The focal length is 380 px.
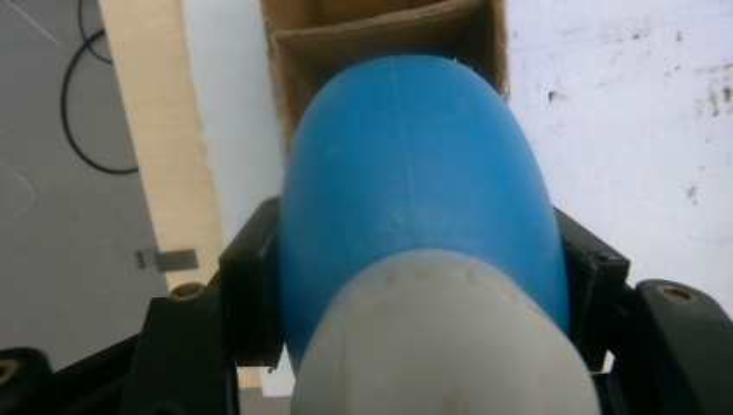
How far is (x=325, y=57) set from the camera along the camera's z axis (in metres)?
0.19

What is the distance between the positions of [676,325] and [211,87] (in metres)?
0.36

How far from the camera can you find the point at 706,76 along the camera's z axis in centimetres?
29.6

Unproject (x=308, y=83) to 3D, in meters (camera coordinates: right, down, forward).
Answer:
(-0.031, -0.066, 0.200)

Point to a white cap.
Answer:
(441, 346)

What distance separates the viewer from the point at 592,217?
1.057 ft

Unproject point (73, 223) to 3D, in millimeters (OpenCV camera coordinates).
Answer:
(-882, 48, 1119)

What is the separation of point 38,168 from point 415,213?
141.9 centimetres

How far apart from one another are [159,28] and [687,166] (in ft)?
1.55

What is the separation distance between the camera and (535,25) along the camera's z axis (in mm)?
298

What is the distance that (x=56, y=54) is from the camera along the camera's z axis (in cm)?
103.1

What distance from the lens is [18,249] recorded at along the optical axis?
1150 mm

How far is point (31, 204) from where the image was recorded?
1117 millimetres

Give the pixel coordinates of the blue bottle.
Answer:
(415, 173)

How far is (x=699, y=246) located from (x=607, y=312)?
1.121 feet

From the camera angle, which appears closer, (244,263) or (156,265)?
(244,263)

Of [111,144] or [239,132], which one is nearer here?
[239,132]

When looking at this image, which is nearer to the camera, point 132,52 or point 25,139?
point 132,52

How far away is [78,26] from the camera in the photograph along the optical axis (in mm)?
1011
